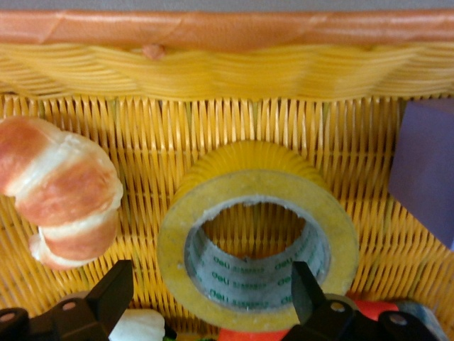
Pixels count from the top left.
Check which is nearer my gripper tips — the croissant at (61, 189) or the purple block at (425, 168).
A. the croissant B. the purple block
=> A. the croissant
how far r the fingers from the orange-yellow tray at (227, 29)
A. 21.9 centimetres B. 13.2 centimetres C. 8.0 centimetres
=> B. 13.2 centimetres
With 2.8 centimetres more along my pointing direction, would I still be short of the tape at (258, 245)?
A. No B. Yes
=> B. Yes
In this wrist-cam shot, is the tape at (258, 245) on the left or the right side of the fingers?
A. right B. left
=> A. right
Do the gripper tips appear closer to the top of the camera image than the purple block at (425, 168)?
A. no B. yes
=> A. no
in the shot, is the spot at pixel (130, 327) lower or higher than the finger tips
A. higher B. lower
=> B. lower
